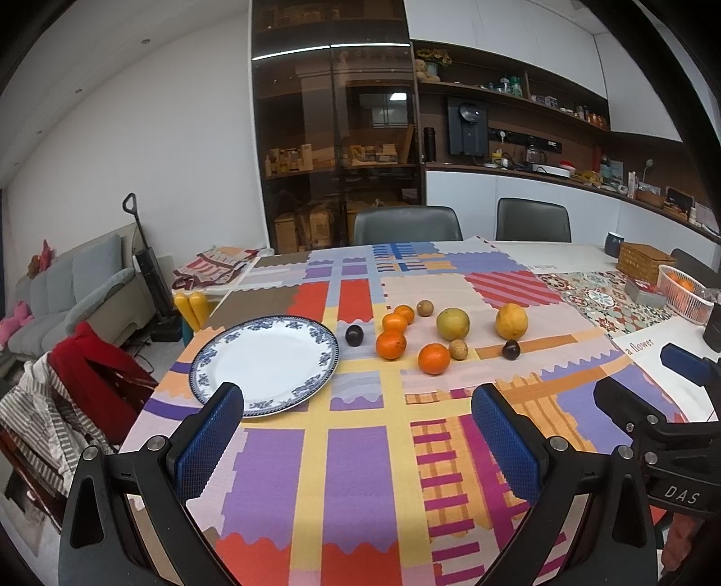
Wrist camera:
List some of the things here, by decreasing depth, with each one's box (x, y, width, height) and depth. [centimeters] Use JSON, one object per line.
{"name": "black vacuum cleaner", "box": [122, 192, 60, 150], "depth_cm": 175.3}
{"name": "gray chair", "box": [496, 198, 76, 45], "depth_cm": 97.4}
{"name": "gray chair", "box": [353, 206, 109, 40], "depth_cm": 89.0}
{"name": "yellow-green round fruit", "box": [416, 300, 18, 17], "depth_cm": 45.4}
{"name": "orange fruit", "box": [393, 305, 22, 20], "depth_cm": 43.7}
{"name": "orange fruit", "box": [382, 313, 26, 20], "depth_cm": 41.3}
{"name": "dark purple fruit", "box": [345, 325, 19, 22], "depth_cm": 39.9}
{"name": "blue and white plate", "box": [189, 316, 150, 101], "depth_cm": 37.4}
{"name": "yellow round fruit", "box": [436, 308, 34, 33], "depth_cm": 37.4}
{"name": "yellow round fruit", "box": [495, 303, 33, 37], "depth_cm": 36.1}
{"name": "orange fruit", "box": [376, 330, 30, 30], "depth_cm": 35.7}
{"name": "yellow-green round fruit", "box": [448, 339, 20, 22], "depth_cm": 35.1}
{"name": "dark purple fruit", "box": [502, 340, 19, 21], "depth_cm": 33.9}
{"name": "orange fruit", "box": [418, 343, 32, 32], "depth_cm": 32.9}

